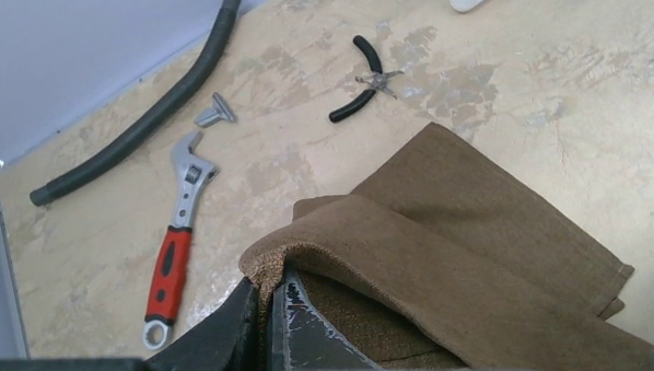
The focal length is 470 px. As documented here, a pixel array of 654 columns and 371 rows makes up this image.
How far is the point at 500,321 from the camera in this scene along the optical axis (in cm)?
40.5

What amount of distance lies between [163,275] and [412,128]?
1.025 ft

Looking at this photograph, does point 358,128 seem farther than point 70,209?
No

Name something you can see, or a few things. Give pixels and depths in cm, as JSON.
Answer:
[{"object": "red-handled wrench", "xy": [175, 242], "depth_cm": 51.1}, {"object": "black hose", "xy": [144, 127], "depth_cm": 57.2}, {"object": "napkin", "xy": [473, 247], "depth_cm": 44.5}]

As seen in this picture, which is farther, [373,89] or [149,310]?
[373,89]

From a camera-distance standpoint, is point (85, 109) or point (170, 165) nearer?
point (170, 165)

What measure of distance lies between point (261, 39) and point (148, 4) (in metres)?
0.150

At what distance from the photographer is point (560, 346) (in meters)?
0.390

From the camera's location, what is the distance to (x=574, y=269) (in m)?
0.421

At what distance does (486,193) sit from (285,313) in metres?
0.396

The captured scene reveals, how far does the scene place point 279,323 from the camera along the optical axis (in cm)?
9.7

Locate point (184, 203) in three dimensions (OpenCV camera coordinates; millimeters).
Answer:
(-165, 20, 532)

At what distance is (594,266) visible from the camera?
16.50 inches

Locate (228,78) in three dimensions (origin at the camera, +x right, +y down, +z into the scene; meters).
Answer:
(-0.128, -0.137, 0.599)

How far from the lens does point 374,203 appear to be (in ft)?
1.532

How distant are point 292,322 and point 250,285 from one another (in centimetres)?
2.9

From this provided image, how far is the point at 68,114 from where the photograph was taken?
2.109ft

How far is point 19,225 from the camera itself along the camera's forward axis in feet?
1.930
